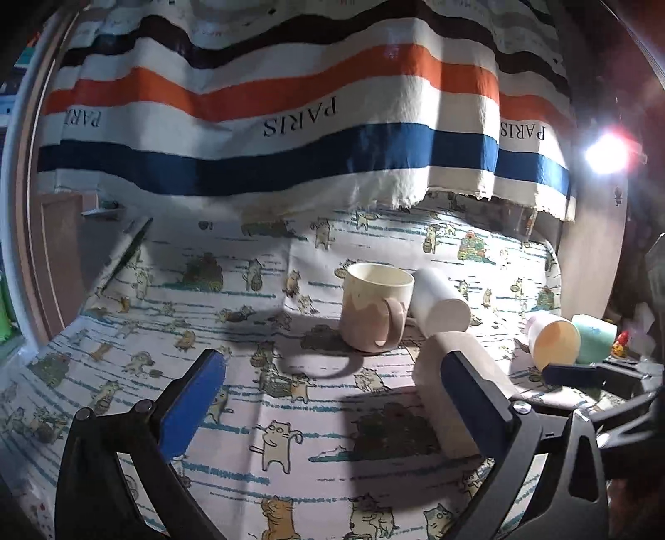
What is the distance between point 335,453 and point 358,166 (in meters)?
0.300

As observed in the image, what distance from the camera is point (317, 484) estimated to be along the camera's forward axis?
132mm

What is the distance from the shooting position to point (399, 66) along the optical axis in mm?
250

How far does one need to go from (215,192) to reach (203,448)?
306 mm

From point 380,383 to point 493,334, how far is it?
24.3 centimetres

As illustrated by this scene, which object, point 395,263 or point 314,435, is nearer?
point 314,435

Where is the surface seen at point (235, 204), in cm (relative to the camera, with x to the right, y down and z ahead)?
(-12.9, -9.8, 31.8)

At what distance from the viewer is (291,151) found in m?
0.322

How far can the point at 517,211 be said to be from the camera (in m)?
0.437

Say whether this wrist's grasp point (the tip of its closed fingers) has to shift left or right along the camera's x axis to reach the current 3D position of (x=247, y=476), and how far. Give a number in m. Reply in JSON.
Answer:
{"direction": "left", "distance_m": 0.058}

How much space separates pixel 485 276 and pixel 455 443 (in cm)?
39.7

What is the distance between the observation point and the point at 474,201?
57.6 centimetres

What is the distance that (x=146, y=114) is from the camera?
236 mm

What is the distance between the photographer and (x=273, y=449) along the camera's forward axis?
0.516ft

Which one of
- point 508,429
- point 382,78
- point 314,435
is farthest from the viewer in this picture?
point 382,78

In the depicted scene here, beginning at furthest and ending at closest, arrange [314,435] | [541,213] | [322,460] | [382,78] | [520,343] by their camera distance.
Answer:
[541,213] → [520,343] → [382,78] → [314,435] → [322,460]

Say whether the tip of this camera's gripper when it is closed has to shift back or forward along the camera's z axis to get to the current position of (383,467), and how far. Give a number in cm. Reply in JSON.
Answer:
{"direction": "forward", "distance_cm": 1.8}

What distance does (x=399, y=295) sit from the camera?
26.8 cm

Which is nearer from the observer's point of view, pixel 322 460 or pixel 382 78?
pixel 322 460

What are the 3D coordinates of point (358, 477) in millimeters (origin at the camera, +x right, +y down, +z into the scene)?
(20, 142, 140)

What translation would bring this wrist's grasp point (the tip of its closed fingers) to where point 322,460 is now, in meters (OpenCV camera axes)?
(-0.006, 0.100, 0.022)

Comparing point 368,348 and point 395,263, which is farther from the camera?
point 395,263

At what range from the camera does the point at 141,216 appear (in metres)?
0.326

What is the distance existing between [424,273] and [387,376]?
0.598 ft

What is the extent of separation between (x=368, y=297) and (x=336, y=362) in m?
0.080

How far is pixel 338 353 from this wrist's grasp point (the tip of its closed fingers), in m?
0.169

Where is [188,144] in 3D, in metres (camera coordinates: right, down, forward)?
(-0.207, -0.194, 0.293)
